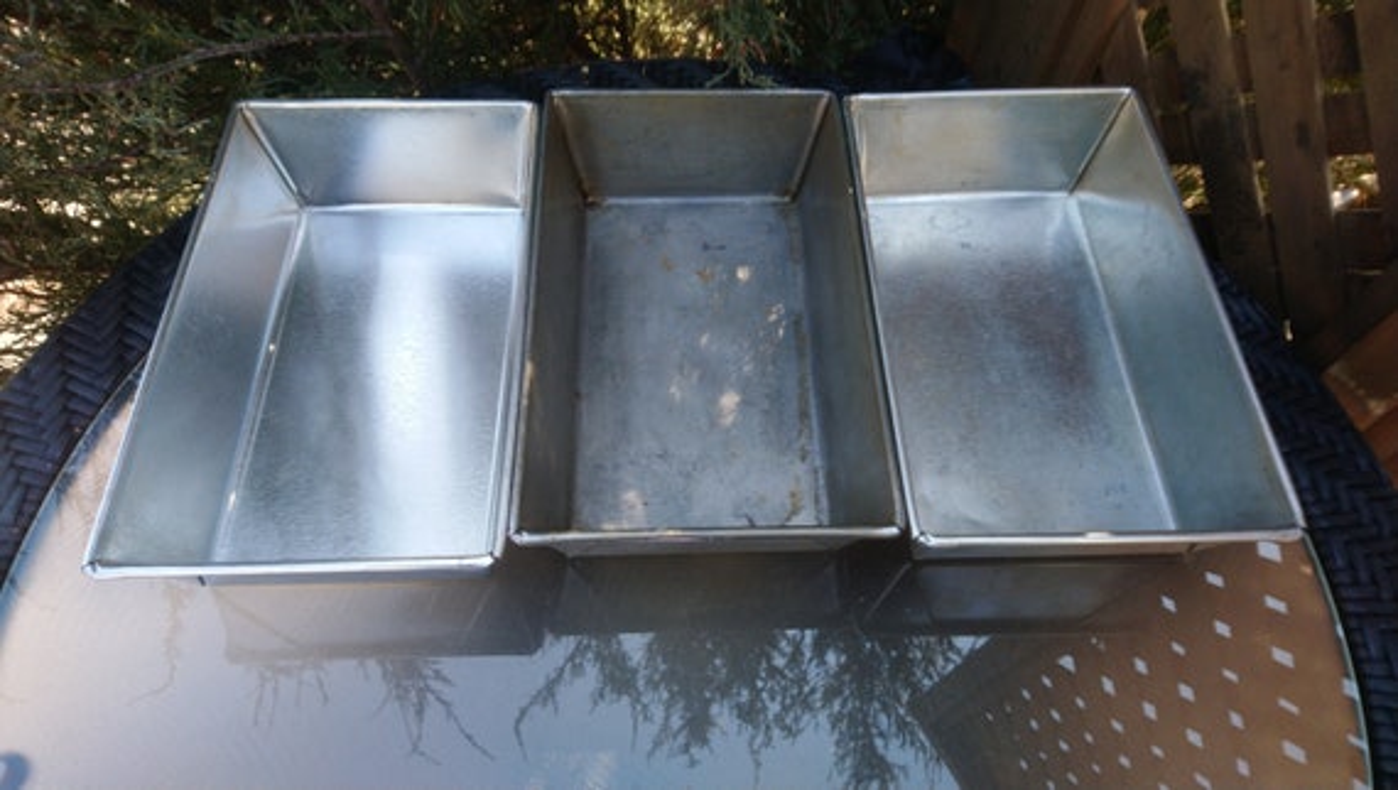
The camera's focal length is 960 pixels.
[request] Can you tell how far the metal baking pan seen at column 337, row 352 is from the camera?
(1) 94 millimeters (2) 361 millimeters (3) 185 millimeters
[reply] 2
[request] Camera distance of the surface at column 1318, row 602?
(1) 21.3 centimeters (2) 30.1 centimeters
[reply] 2
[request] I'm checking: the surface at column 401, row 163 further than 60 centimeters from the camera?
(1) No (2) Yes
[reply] 1
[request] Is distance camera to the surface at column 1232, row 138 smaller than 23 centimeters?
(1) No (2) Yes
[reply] 1
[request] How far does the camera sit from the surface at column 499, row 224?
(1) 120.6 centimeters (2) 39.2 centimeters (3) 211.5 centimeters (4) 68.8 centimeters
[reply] 2
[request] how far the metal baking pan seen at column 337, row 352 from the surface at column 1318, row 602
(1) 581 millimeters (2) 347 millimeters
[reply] 2
